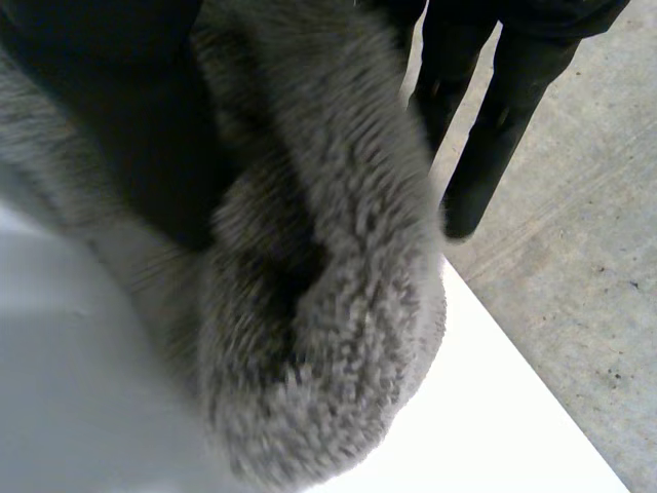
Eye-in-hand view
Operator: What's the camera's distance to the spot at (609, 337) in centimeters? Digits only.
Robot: 51.6
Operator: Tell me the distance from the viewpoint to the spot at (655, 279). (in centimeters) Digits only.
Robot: 50.0
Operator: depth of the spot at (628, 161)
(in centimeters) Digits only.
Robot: 53.4
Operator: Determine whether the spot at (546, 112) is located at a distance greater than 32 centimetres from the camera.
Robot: yep
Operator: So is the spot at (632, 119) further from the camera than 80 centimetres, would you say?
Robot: nope
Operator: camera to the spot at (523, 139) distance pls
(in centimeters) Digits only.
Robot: 61.2
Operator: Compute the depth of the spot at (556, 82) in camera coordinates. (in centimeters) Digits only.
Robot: 59.9
